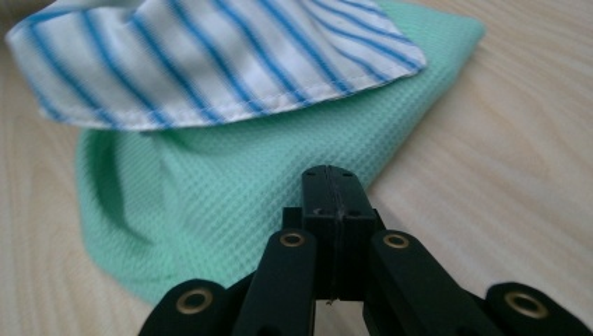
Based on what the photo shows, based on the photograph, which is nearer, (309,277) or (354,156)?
(309,277)

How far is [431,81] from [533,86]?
0.062 meters

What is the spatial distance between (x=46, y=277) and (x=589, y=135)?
22.4 cm

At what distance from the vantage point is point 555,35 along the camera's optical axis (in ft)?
0.474

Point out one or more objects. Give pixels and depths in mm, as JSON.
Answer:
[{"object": "mint-green waffle-weave cloth", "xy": [231, 203], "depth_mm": 89}]

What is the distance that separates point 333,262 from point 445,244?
5.6 centimetres

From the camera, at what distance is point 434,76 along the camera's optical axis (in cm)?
10.9

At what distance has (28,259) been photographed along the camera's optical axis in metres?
0.126

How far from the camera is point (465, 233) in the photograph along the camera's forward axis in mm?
109

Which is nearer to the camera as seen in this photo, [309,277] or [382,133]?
[309,277]

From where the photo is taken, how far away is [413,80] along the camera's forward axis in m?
0.108

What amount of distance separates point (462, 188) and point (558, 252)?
36 millimetres

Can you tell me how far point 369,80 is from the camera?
0.105 m

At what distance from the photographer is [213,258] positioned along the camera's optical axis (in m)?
0.087

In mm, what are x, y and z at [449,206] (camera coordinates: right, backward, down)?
(58, -114, 15)

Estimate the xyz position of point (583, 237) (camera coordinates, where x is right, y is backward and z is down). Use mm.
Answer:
(99, -104, 24)

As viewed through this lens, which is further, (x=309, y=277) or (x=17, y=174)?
(x=17, y=174)

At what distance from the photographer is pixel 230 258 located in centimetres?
8.6
